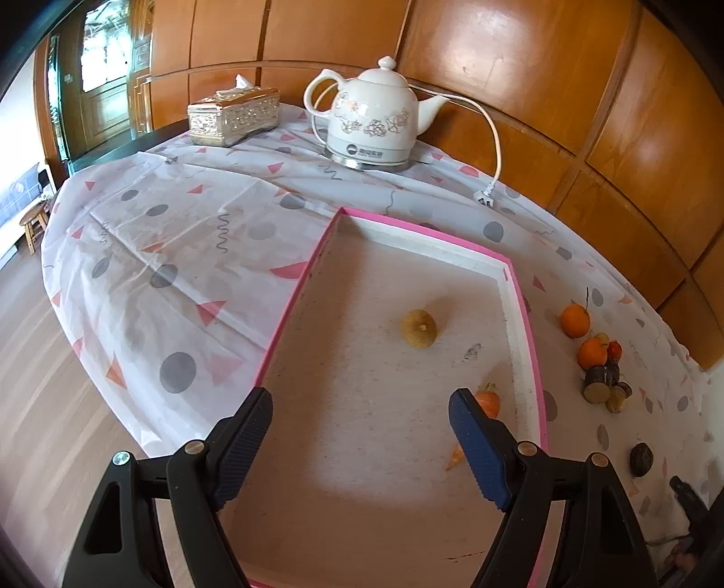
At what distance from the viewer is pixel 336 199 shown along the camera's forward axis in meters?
0.32

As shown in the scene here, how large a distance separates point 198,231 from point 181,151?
0.30 meters

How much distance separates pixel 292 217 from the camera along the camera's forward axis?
28.6cm

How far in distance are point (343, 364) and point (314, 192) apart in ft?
0.78

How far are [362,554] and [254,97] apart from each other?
647 millimetres

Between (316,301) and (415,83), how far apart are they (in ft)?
1.59

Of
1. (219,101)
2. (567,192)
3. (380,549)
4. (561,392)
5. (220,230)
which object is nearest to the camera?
(380,549)

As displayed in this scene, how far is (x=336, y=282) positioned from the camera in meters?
0.23

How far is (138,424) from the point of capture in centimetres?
15.1

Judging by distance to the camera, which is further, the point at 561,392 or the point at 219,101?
the point at 219,101

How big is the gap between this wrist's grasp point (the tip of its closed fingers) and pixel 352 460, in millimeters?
55

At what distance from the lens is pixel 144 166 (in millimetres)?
339

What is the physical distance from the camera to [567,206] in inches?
15.45

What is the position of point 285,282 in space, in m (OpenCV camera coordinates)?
(-0.062, -0.028, 0.228)

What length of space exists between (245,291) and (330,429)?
0.421ft

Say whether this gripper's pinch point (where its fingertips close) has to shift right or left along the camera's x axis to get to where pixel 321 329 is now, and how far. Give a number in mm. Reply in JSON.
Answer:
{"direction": "left", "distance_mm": 28}

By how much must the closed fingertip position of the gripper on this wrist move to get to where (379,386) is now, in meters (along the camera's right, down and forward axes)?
(0.013, 0.013, 0.052)

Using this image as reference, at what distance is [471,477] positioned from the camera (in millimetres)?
151

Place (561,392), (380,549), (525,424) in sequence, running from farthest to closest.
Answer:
(561,392)
(525,424)
(380,549)

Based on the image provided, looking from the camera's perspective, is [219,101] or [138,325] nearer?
[138,325]

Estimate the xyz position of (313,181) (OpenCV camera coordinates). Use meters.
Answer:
(-0.060, -0.175, 0.330)

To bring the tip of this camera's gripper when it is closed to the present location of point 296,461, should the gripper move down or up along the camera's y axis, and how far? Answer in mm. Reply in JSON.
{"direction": "down", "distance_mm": 50}

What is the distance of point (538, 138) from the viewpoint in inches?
13.59

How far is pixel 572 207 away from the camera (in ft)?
1.27

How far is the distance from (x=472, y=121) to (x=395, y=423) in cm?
51.3

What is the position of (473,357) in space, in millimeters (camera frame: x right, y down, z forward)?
(92, 34, 210)

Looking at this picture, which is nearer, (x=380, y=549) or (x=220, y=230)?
(x=380, y=549)
